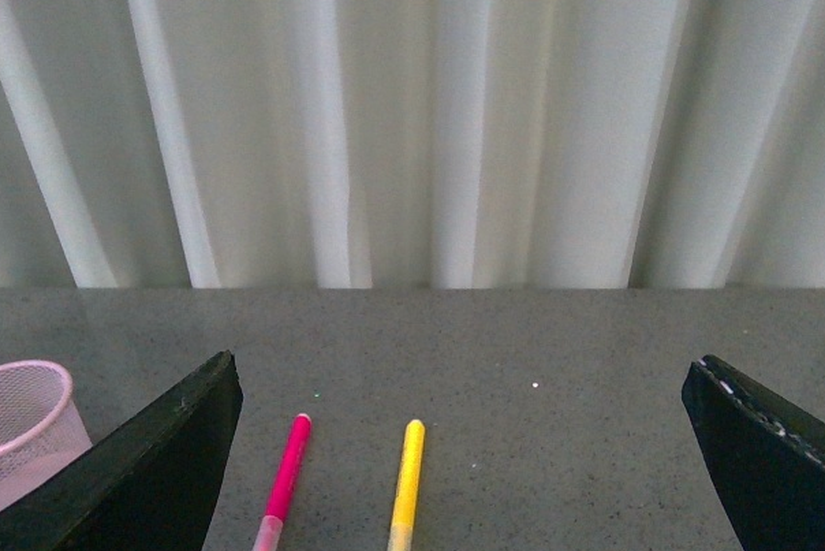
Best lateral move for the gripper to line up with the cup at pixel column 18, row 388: left.
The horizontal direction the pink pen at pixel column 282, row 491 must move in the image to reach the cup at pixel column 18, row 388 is left.
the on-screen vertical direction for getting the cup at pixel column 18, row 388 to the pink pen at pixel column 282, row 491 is down
